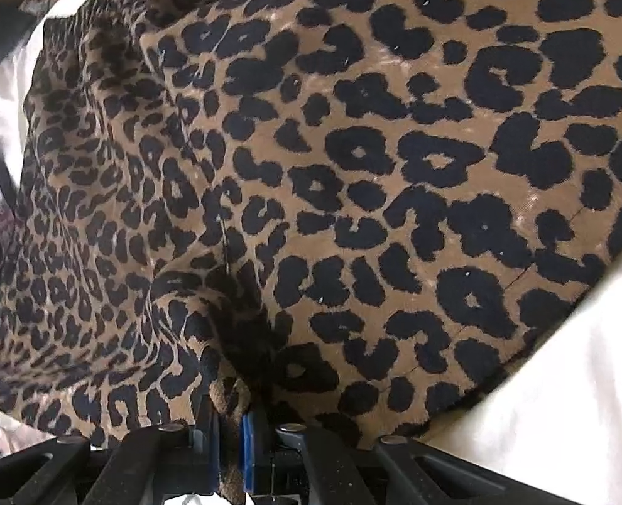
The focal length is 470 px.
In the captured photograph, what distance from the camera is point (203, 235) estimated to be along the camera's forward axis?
238 mm

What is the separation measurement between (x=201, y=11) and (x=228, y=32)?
3.3 centimetres

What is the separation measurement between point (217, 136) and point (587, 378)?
191mm

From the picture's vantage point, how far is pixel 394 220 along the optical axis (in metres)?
0.175

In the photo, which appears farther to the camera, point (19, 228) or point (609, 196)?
point (19, 228)

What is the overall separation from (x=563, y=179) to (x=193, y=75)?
0.189 metres

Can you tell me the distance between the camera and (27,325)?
1.186ft

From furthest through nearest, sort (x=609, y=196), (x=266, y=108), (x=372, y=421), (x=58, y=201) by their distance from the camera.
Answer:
(x=58, y=201), (x=266, y=108), (x=372, y=421), (x=609, y=196)

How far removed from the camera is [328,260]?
188 millimetres

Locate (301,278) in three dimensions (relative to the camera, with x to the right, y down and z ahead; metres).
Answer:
(-0.004, 0.011, 0.193)

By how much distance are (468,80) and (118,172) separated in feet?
0.788

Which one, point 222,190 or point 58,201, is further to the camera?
point 58,201

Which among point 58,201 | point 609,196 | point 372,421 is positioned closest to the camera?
point 609,196

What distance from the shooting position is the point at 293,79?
0.199 meters

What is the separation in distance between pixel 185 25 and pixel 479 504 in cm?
25.5

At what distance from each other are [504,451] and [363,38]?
0.554 feet

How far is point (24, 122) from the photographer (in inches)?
16.95

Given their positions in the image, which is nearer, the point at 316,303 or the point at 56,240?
the point at 316,303

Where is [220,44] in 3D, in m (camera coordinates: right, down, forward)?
(-0.042, -0.105, 0.215)

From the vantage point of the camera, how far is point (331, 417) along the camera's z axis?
0.569ft

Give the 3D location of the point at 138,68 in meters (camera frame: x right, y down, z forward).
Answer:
(-0.122, -0.140, 0.310)

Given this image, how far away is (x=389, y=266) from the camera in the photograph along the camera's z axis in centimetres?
17.4

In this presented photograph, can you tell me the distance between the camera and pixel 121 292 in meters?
0.278
